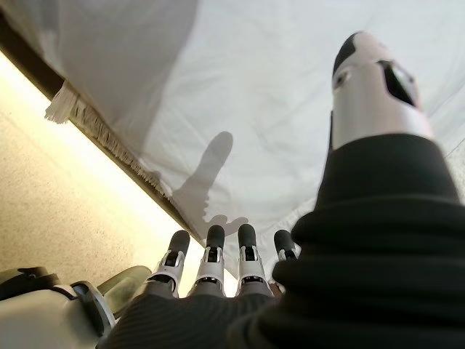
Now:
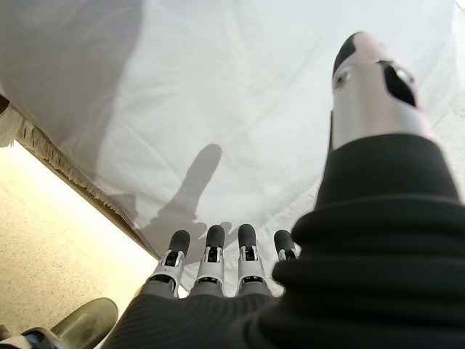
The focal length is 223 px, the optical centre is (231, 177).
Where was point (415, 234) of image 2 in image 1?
on the gripper
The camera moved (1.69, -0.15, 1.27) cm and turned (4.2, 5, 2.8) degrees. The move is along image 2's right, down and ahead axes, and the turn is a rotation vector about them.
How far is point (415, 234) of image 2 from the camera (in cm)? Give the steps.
In image 1: it moves with the camera, so can't triangulate
Depth ~ 4.7 cm
